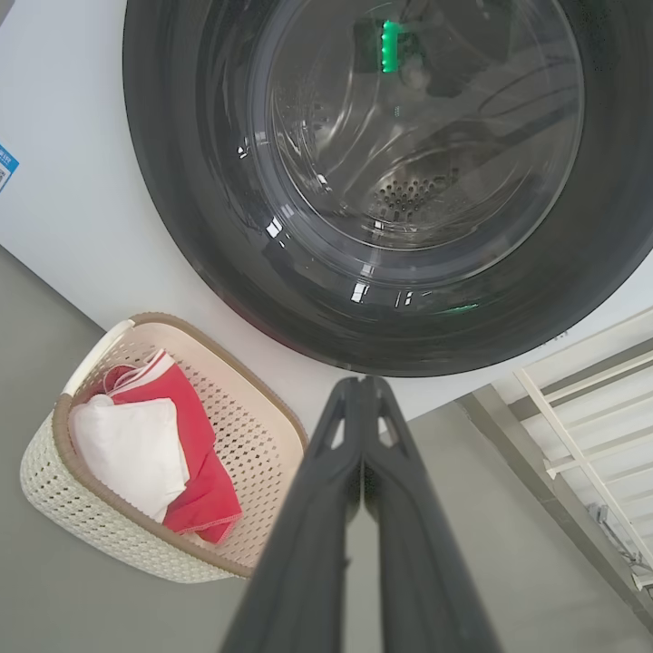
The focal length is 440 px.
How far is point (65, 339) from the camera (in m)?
0.553
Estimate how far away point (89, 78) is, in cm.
40.0
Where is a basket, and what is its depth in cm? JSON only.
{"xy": [261, 441], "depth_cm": 63.7}
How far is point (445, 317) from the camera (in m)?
0.489
